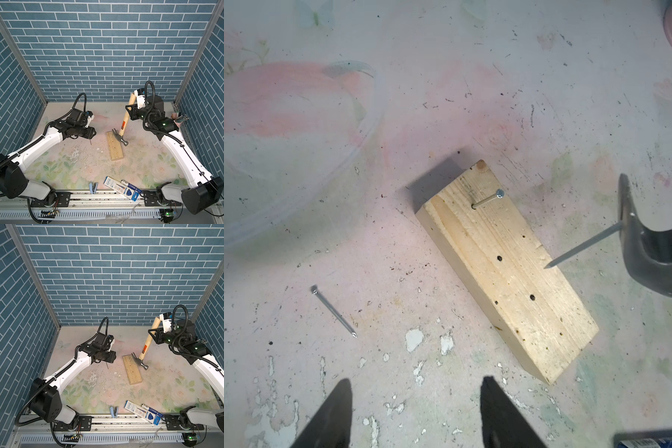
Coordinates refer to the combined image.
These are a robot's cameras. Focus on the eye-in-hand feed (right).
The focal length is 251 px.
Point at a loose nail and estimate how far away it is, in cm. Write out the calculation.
Location: (333, 311)
Endpoints: (312, 286), (355, 337)
Apparent size = sqrt((355 - 312)**2 + (337 - 286)**2) = 67 px
Real size ~ 6.2 cm
Distance = focal length * real size / apparent size = 251 * 6.2 / 67 = 23.2 cm
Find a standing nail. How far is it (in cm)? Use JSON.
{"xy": [488, 198], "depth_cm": 24.0}
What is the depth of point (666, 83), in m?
0.367
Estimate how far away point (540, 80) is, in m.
0.323
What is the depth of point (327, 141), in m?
0.260
